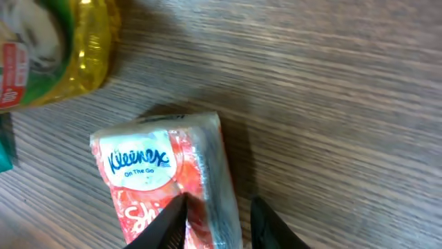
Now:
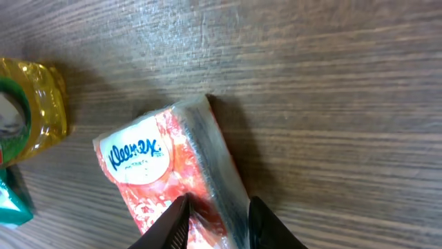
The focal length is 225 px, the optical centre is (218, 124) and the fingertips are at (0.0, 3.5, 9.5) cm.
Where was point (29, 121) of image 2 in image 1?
[68, 59]
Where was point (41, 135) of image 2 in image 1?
[70, 81]
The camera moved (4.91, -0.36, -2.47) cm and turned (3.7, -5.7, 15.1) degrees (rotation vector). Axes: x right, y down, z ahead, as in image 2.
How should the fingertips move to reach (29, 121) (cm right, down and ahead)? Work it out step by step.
Match in image 1: (68, 59)
Lens distortion: small
With the camera's turn undone = (68, 59) rotated by (-3.7, 5.7, -15.1) degrees = (91, 113)
Parallax in x = 91 - 29 = 62 px
Pixels from centre = 91 - 218 = -127 px
Depth = (focal length · move right - pixels from centre · move ahead) / parallax = (225 · 4.91 - (-127) · (-2.47)) / 62 = (1104.75 - 313.69) / 62 = 791.06 / 62 = 12.8 cm
Right of the camera ≈ -11.0 cm
Down from the camera ≈ -0.2 cm
From the fingertips = (right, down, depth) - fingertips = (-11.0, -0.2, 12.8) - (0.0, 3.5, 9.5) = (-11.0, -3.7, 3.3) cm
Would the fingertips close on that exact spot? no
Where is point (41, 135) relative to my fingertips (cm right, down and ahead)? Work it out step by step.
Match in image 1: (70, 81)
Lens distortion: small
With the camera's turn undone = (70, 81) rotated by (-3.7, 5.7, -15.1) degrees = (97, 132)
Parallax in x = 97 - 41 = 56 px
Pixels from centre = 97 - 218 = -121 px
Depth = (focal length · move right - pixels from centre · move ahead) / parallax = (225 · 4.91 - (-121) · (-2.47)) / 56 = (1104.75 - 298.87) / 56 = 805.88 / 56 = 14.4 cm
Right of the camera ≈ -11.6 cm
Down from the camera ≈ 0.8 cm
From the fingertips = (right, down, depth) - fingertips = (-11.6, 0.8, 14.4) - (0.0, 3.5, 9.5) = (-11.6, -2.7, 4.9) cm
Would the fingertips close on that exact spot? no
